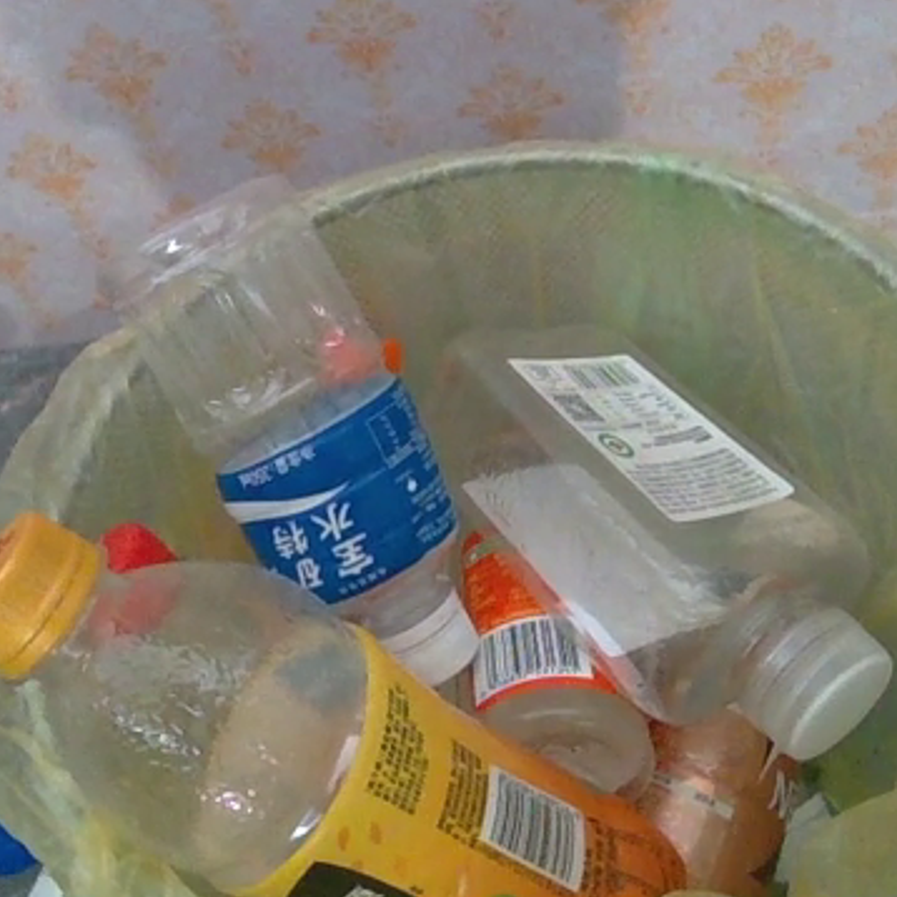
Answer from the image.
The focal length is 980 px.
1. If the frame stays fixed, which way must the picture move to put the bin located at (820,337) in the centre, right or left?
left
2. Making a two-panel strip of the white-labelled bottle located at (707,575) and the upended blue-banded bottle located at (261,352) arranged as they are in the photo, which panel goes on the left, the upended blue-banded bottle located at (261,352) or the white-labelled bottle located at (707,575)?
the upended blue-banded bottle
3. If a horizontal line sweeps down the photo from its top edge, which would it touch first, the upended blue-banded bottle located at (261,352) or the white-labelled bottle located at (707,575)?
the upended blue-banded bottle
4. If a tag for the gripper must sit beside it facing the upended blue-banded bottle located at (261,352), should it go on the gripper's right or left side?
left
